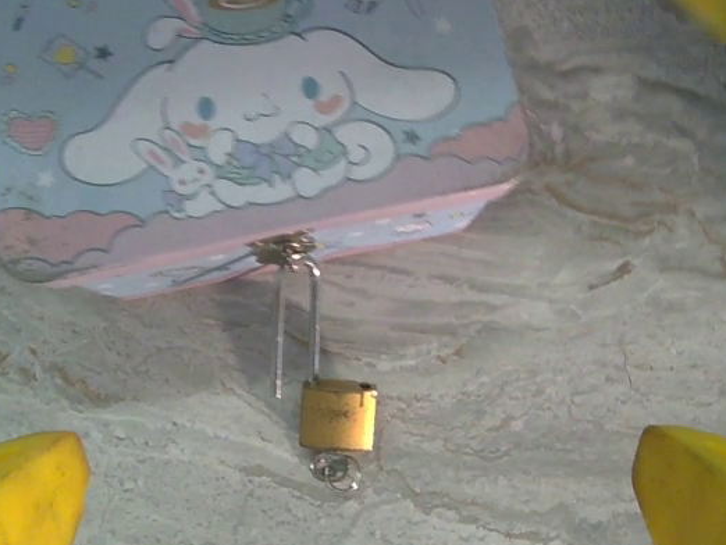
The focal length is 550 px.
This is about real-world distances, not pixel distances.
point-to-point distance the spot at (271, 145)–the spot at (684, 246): 19.4 cm.
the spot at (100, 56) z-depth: 17.6 cm.
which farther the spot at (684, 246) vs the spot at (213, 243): The spot at (684, 246).
